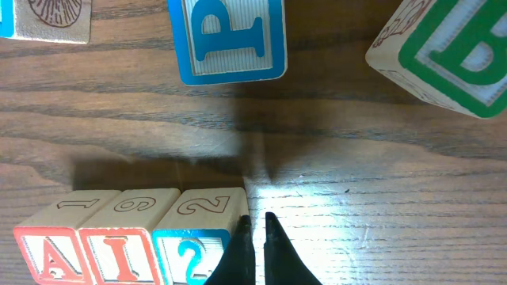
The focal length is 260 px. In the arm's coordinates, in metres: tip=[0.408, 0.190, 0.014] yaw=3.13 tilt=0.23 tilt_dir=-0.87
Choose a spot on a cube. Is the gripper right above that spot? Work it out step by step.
Cube: at (196, 228)
Where the gripper would land: (258, 206)
Offset right in the picture ≈ -0.018 m
Offset up in the picture ≈ 0.007 m (as if seen from straight overhead; perspective puts the point's pixel below the landing spot)
Picture right, in the arm's axes = (cos(yaw), sin(yaw)) = (cos(3.13), sin(3.13)) = (-1.000, 0.012)
Picture up, in the arm's axes = (-sin(yaw), cos(yaw)) = (-0.012, -1.000)
Move = offset right * picture right + offset up * picture up = -0.018 * (-1.000, 0.012) + 0.007 * (-0.012, -1.000) = (0.018, -0.007) m
Target = tip + move = (0.408, 0.190) + (0.018, -0.007) = (0.426, 0.183) m
Distance to move = sqrt(0.018^2 + (-0.007)^2) = 0.019 m
Lined up (within 0.02 m)? 0.019 < 0.02, so yes
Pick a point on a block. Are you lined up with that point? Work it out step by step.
Block: at (227, 31)
Where the gripper would land: (258, 206)
Offset right in the picture ≈ -0.005 m
Offset up in the picture ≈ 0.069 m
Picture right, in the arm's axes = (cos(yaw), sin(yaw)) = (cos(3.13), sin(3.13)) = (-1.000, 0.012)
Picture up, in the arm's axes = (-sin(yaw), cos(yaw)) = (-0.012, -1.000)
Move = offset right * picture right + offset up * picture up = -0.005 * (-1.000, 0.012) + 0.069 * (-0.012, -1.000) = (0.004, -0.069) m
Target = tip + move = (0.408, 0.190) + (0.004, -0.069) = (0.412, 0.121) m
Distance to move = sqrt(0.004^2 + (-0.069)^2) = 0.069 m
Lined up (within 0.02 m)? 0.069 >= 0.02, so no
